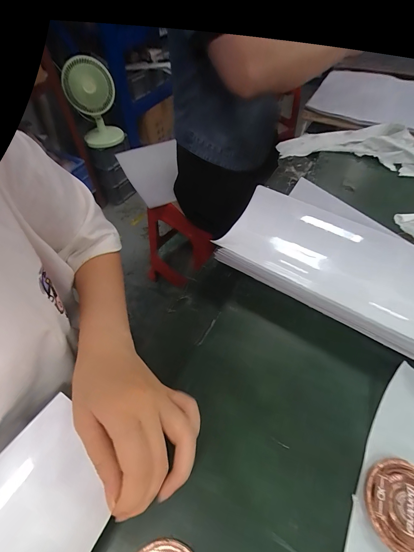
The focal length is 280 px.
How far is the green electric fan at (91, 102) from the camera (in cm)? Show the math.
Endpoints: (74, 55), (114, 146)
Physical span ≈ 44.8 cm
Apparent span = √((114 - 74)² + (146 - 55)²) = 99 px
Distance from the camera = focal length · physical span / apparent span = 280 · 44.8 / 99 = 126.7 cm
